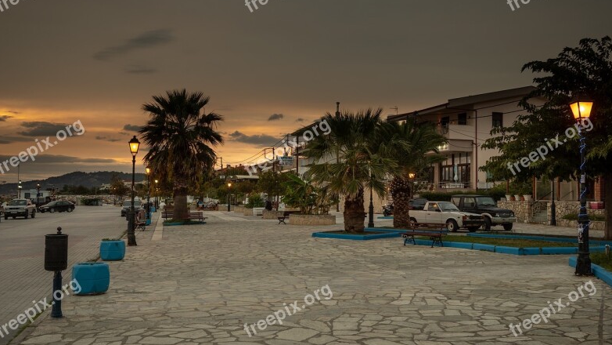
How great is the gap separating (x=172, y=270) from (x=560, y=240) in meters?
14.7

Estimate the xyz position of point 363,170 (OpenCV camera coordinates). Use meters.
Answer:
(2.39, -0.08, 23.06)

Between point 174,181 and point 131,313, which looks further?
point 174,181

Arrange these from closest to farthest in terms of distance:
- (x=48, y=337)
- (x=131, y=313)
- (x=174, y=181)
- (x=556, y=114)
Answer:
(x=48, y=337) → (x=131, y=313) → (x=556, y=114) → (x=174, y=181)

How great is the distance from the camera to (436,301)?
32.1 feet

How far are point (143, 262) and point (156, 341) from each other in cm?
916

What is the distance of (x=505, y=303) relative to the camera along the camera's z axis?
31.7 ft

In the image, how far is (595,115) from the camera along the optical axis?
64.3 ft

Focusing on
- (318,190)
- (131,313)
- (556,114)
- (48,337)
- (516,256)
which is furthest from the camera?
(318,190)

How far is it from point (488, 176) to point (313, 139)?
3139 cm

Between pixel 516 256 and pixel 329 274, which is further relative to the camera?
pixel 516 256

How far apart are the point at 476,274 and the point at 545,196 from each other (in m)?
31.9

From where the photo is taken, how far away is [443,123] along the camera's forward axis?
186ft

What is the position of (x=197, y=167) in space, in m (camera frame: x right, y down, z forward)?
(-7.04, -0.33, 36.03)

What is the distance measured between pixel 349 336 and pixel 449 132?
157 ft

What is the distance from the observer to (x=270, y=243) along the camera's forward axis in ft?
72.0

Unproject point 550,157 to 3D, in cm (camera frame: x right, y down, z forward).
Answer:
(881, -52, 1998)

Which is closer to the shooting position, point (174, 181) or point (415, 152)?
point (415, 152)

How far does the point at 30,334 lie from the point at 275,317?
346cm

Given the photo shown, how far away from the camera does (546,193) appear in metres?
41.8

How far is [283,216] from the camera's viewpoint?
36.7m

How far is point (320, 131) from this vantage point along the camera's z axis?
970 inches

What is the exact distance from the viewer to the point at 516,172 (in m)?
21.1
